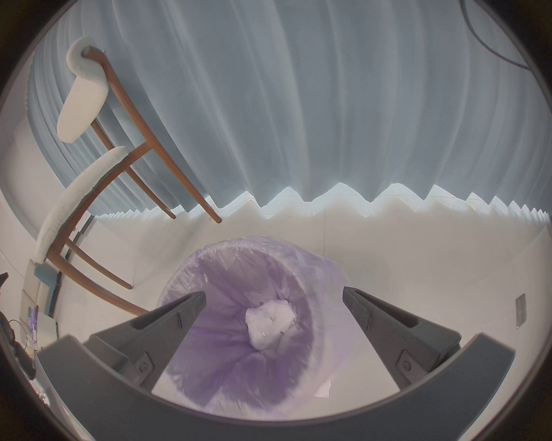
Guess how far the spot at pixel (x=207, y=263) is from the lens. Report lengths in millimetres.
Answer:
203 millimetres
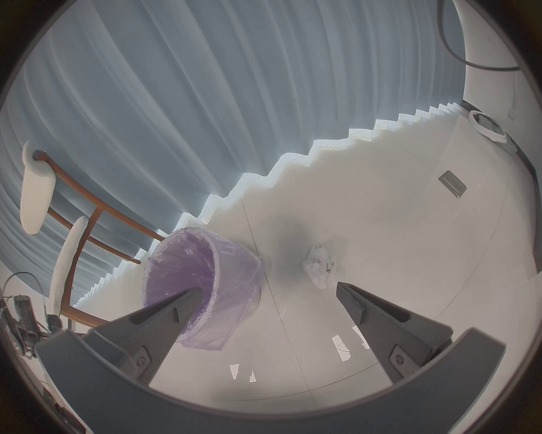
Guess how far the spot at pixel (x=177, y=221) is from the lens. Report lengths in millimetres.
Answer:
682 millimetres
